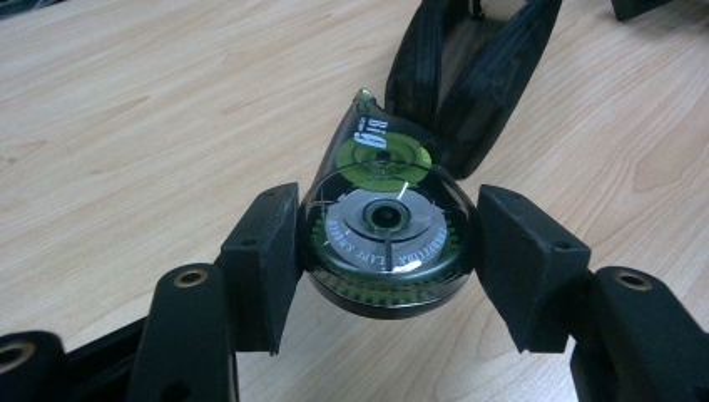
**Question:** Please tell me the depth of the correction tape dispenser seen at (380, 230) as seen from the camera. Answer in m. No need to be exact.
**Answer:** In camera coordinates, the correction tape dispenser seen at (380, 230) has a depth of 0.09 m.

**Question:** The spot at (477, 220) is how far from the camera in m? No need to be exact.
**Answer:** From where the picture was taken, the spot at (477, 220) is about 0.10 m away.

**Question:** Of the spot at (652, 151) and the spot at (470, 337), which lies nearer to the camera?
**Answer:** Of the spot at (652, 151) and the spot at (470, 337), the camera is closer to the spot at (470, 337).

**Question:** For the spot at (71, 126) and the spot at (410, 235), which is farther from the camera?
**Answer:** In this photo, of the spot at (71, 126) and the spot at (410, 235), the more distant one is the spot at (71, 126).

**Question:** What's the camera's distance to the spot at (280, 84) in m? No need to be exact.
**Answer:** The distance between the camera and the spot at (280, 84) comes out to 0.28 m.

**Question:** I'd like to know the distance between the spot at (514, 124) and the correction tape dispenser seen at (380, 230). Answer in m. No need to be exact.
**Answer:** Taking depth into account, the spot at (514, 124) and the correction tape dispenser seen at (380, 230) are 0.20 m apart.

